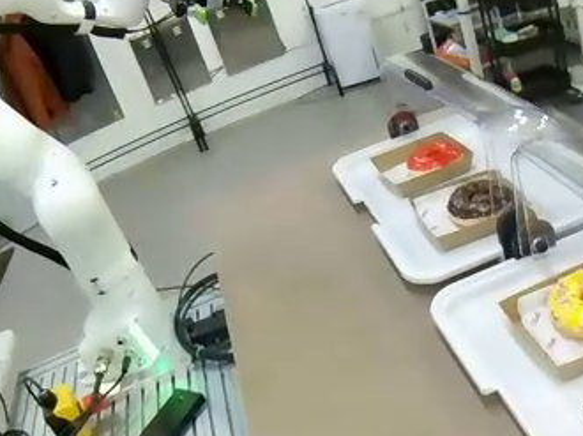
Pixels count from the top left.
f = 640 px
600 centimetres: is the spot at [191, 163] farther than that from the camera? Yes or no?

no

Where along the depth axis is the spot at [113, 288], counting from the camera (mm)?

~1059 millimetres

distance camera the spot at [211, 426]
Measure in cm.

~93.7 centimetres

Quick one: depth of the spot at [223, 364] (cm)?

~105.5 centimetres

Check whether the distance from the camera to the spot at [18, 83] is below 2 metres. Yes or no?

no

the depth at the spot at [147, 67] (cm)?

~432.1 centimetres

